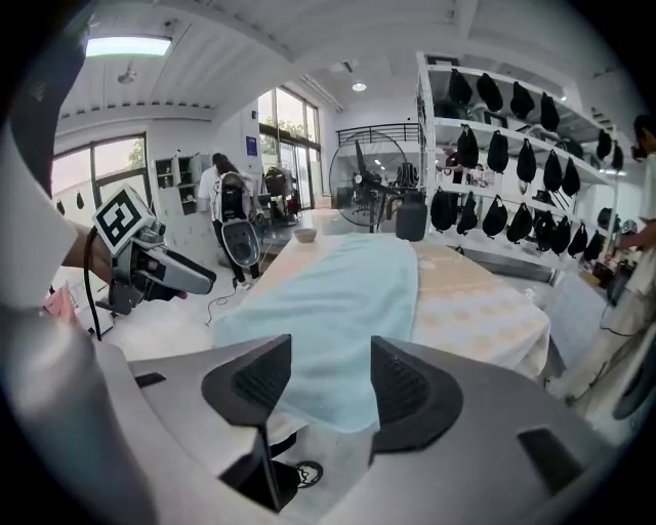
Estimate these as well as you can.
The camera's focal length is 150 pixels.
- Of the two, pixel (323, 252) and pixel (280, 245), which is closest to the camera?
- pixel (323, 252)
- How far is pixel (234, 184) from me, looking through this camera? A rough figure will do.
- 4 feet
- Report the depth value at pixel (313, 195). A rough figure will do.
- 19 feet
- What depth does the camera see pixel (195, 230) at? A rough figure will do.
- 6 feet
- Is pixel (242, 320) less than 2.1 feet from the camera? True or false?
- true
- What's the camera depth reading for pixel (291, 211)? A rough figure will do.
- 14 feet
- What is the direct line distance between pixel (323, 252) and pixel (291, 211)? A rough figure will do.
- 13 feet
